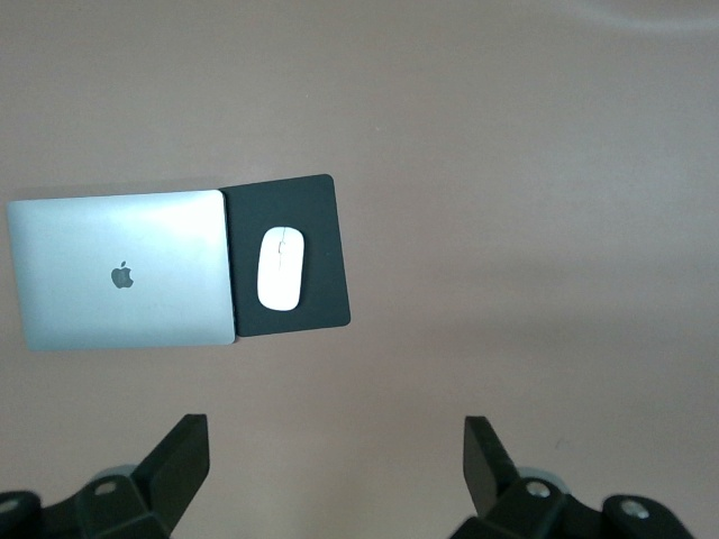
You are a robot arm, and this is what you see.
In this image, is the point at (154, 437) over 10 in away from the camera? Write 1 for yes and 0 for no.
1
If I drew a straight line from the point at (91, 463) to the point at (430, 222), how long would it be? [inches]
My estimate is 23.9 in.
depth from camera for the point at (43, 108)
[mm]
It's 587 mm away.
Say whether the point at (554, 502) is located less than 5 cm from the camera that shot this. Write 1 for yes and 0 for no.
0
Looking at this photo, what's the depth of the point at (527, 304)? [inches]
It's about 23.5 in away.
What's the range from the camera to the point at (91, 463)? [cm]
Somewhere near 64.0 cm.
